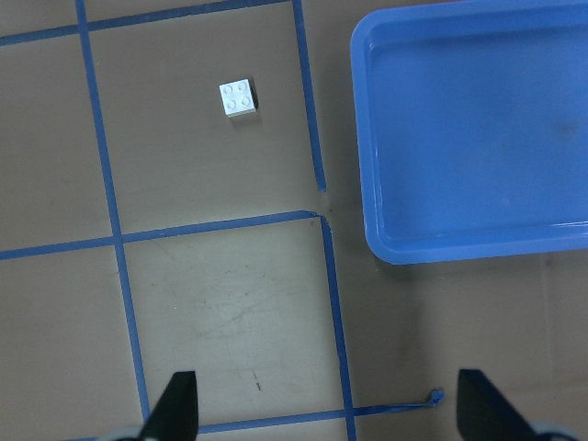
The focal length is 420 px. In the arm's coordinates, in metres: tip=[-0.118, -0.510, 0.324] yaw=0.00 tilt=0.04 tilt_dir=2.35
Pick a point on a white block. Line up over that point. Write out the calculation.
White block: pixel (235, 94)
Where the gripper would land: (316, 250)
Gap right in the picture ≈ -0.088 m
Gap up in the picture ≈ 0.176 m
Picture right, in the arm's axes = (cos(yaw), sin(yaw)) = (cos(0.00), sin(0.00)) = (1.000, 0.000)
Picture up, in the arm's axes = (-sin(yaw), cos(yaw)) = (0.000, 1.000)
Move = gap right × picture right + gap up × picture up = -0.088 × (1.000, 0.000) + 0.176 × (0.000, 1.000) = (-0.088, 0.176) m
Goal = tip + move = (-0.118, -0.510) + (-0.088, 0.176) = (-0.206, -0.334) m
Length of the move = √((-0.088)² + 0.176²) = 0.197 m
Already lined up (within 0.02 m)? 0.197 ≥ 0.02, so no
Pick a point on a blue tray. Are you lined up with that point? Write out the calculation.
Blue tray: pixel (470, 89)
Where the gripper would land: (316, 250)
Gap right in the picture ≈ 0.173 m
Gap up in the picture ≈ 0.179 m
Picture right, in the arm's axes = (cos(yaw), sin(yaw)) = (cos(0.00), sin(0.00)) = (1.000, 0.000)
Picture up, in the arm's axes = (-sin(yaw), cos(yaw)) = (0.000, 1.000)
Move = gap right × picture right + gap up × picture up = 0.173 × (1.000, 0.000) + 0.179 × (0.000, 1.000) = (0.173, 0.179) m
Goal = tip + move = (-0.118, -0.510) + (0.173, 0.179) = (0.055, -0.331) m
Length of the move = √(0.173² + 0.179²) = 0.249 m
Lined up (within 0.02 m)? 0.249 ≥ 0.02, so no
